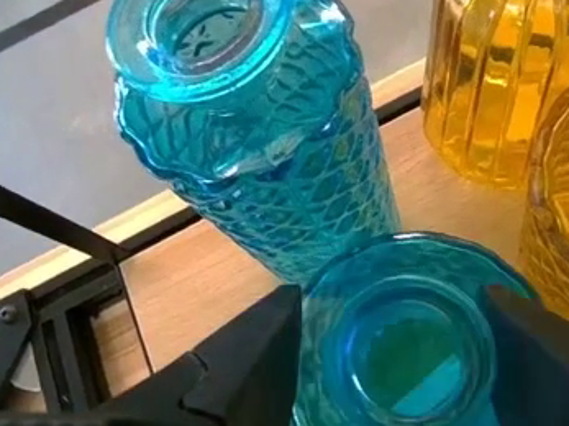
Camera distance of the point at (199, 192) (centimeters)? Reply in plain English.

Along the camera's viewing axis, the point at (199, 192) is 11 centimeters out.

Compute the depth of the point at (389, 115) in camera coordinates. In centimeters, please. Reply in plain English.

The z-distance from the camera to the point at (389, 115) is 25 centimeters.

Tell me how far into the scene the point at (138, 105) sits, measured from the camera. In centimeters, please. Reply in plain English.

Measured from the camera, the point at (138, 105) is 11 centimeters away.

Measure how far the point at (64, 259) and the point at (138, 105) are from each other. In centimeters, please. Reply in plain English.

The actual distance between the point at (64, 259) and the point at (138, 105) is close to 20 centimeters.

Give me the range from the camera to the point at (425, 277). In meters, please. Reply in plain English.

In this image, the depth of the point at (425, 277) is roughly 0.10 meters.

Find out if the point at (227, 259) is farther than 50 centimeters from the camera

No

